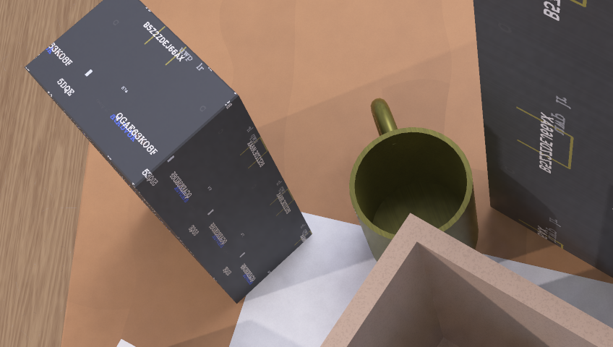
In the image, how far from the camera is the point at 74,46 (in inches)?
20.47

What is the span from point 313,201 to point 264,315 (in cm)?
7.8

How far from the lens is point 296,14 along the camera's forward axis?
0.729 meters

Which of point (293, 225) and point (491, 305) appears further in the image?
point (293, 225)

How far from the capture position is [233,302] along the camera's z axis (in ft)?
2.154

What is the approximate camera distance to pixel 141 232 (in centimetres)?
68.7

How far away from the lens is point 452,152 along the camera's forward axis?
592mm

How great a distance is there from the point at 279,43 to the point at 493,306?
296 mm

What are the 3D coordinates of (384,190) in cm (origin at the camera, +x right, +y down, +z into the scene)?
(4.7, 1.0, 64.9)

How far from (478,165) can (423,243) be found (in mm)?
203

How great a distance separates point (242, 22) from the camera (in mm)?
735

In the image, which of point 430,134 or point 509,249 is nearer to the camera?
point 430,134

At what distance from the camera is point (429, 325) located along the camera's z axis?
1.881ft

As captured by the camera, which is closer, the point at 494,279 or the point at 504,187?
the point at 494,279

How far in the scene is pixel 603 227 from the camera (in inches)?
22.06

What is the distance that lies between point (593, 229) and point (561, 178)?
0.048m

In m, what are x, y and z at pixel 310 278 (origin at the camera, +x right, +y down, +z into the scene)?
(0.002, 0.064, 0.653)
